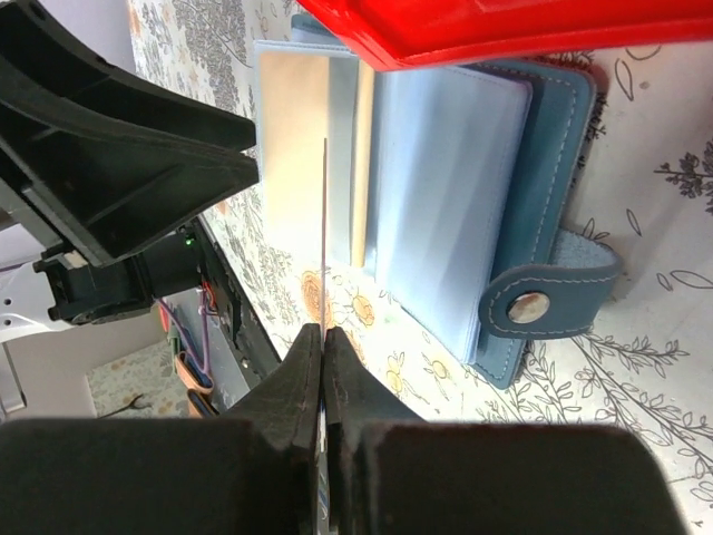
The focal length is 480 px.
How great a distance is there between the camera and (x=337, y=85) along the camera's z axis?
0.18 meters

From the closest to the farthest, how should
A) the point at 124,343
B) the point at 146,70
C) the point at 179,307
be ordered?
the point at 146,70
the point at 179,307
the point at 124,343

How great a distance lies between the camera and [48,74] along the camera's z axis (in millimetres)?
205

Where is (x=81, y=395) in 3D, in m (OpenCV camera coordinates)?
(-1.225, 0.569, 2.056)

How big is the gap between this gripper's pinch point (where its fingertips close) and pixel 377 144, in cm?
7.8

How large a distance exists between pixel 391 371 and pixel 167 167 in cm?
14.4

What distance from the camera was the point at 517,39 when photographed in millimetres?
97

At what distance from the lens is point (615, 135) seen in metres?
0.12

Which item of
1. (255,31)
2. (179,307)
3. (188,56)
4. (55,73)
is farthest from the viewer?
(179,307)

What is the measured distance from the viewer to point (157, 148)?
0.20 metres

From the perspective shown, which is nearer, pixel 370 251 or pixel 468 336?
pixel 468 336

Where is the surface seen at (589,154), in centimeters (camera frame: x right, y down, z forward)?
(5.9, -2.9, 12.6)

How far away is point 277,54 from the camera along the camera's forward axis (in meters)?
0.18

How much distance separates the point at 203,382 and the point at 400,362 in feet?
1.82

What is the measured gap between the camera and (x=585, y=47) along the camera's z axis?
88 mm

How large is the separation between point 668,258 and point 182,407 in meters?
2.40

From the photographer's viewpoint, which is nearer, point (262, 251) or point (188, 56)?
point (262, 251)

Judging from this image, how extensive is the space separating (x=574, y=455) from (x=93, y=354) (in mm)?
2411

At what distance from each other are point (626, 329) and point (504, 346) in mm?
40

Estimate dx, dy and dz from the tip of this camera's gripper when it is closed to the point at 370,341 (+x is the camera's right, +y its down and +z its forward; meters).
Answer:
(0.017, 0.019, 0.106)

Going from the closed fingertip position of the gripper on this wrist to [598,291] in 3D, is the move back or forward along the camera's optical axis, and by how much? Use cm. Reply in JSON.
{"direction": "back", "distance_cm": 2.9}

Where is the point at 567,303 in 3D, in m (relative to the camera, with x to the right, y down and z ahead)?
(0.050, 0.009, 0.117)

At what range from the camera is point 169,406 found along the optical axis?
2219 millimetres

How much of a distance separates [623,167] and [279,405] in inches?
3.87

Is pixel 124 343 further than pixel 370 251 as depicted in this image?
Yes

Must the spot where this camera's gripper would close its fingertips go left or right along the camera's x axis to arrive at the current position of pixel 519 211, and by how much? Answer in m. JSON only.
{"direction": "right", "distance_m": 0.055}

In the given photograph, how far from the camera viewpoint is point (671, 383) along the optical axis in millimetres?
124
